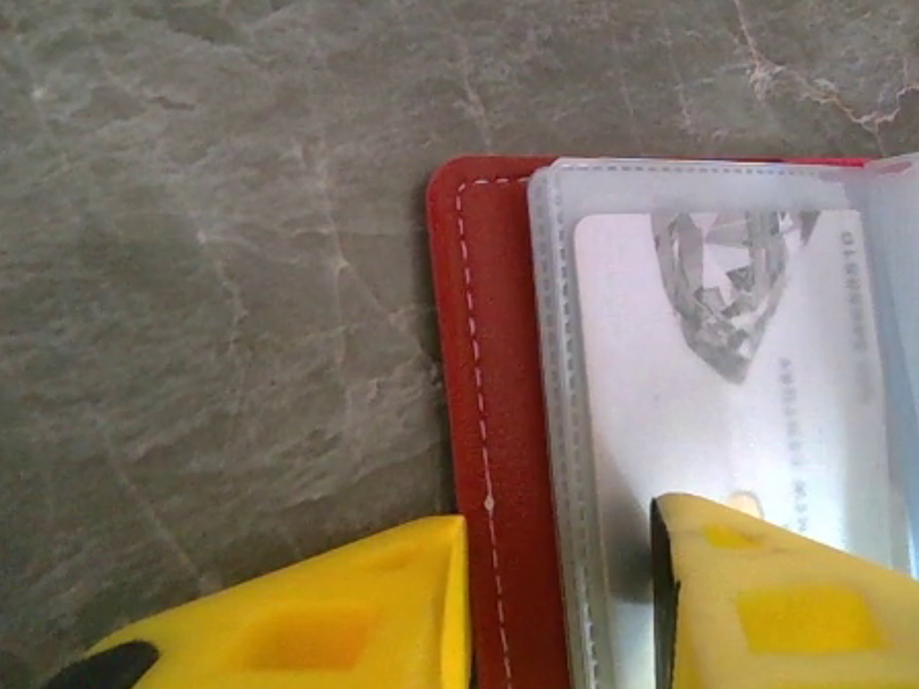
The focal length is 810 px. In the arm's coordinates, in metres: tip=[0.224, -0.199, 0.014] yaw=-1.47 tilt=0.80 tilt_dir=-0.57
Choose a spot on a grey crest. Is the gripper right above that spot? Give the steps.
Grey crest: at (732, 365)
Where the gripper would land: (567, 542)
Gap right in the image ≈ 0.022 m
Gap up in the image ≈ 0.020 m
Image right, in the arm's axes = (cos(yaw), sin(yaw)) = (cos(-1.47), sin(-1.47)) = (0.101, -0.995)
Image up, in the arm's axes = (-sin(yaw), cos(yaw)) = (0.995, 0.101)
Move = gap right × image right + gap up × image up = 0.022 × (0.101, -0.995) + 0.020 × (0.995, 0.101) = (0.022, -0.020) m
Target = tip + move = (0.224, -0.199) + (0.022, -0.020) = (0.246, -0.219) m
Length of the move = √(0.022² + (-0.020)²) = 0.030 m
Lined up (within 0.02 m)? 0.030 ≥ 0.02, so no
